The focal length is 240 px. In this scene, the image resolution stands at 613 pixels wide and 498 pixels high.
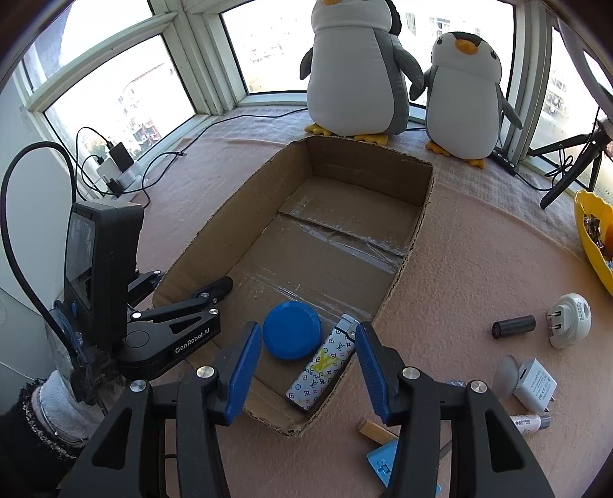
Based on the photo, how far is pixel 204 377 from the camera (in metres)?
0.071

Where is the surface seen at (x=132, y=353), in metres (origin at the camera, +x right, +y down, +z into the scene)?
(-0.104, 0.052, 0.105)

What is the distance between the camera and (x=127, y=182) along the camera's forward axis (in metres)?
0.383

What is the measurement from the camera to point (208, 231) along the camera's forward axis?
21.3 centimetres

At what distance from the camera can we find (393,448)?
4.98 inches

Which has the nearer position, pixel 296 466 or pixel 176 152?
pixel 296 466

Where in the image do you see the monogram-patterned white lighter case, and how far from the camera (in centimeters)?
(321, 367), 16.9 centimeters

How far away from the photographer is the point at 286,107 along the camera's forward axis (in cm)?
47.4

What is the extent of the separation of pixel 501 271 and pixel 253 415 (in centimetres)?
26.8

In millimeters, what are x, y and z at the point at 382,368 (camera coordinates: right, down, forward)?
(28, 38, 80)

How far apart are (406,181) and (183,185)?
366mm

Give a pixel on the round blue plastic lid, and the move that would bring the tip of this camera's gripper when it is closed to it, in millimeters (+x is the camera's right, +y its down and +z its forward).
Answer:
(292, 330), offset (-13, 15, 57)

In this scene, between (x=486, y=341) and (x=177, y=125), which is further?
(x=177, y=125)

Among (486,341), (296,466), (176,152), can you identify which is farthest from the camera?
(176,152)

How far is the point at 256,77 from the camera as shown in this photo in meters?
0.476

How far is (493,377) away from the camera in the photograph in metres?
0.148

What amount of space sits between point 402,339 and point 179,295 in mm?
209

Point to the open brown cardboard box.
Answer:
[406, 245]

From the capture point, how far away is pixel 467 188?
26.2 centimetres

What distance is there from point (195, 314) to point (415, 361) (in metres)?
0.181
